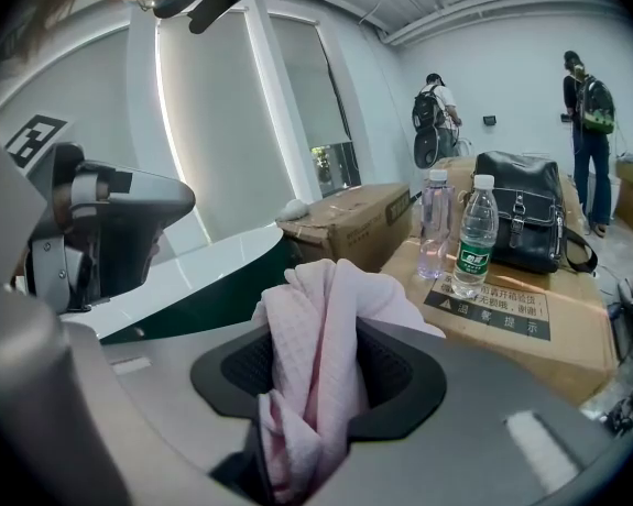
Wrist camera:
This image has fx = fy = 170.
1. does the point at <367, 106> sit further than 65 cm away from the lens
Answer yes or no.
Yes.
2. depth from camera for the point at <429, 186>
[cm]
Somewhere near 25.0 cm.
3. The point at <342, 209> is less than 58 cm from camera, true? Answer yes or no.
No.
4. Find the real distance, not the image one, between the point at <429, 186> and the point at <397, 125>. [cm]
Best guess: 211.6 cm.
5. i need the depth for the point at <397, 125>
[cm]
Roughly 158.4 cm from the viewpoint.
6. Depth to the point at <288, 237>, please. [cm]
About 77.8 cm.
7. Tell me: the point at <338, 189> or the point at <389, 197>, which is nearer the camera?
Pretty sure it's the point at <389, 197>.
